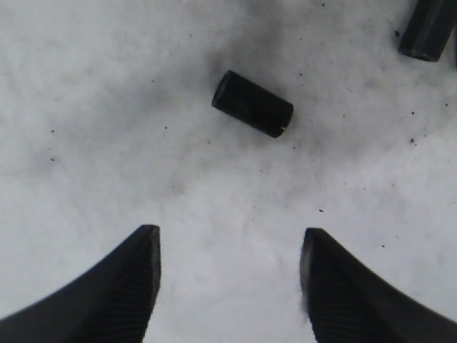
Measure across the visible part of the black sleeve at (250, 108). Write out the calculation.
Real span ≈ 1.7 cm
Endpoints: (243, 122), (262, 88)
Span in the image = √((262 - 243)² + (122 - 88)²) = 39 px
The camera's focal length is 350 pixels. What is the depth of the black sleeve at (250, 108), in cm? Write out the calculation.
Depth = focal length × real span / span in the image = 350 × 1.7 / 39 = 15.3 cm
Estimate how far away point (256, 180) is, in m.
0.176
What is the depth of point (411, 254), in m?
0.202
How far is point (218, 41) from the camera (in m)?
0.152
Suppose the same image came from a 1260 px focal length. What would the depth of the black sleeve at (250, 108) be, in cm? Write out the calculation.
Depth = focal length × real span / span in the image = 1260 × 1.7 / 39 = 54.9 cm
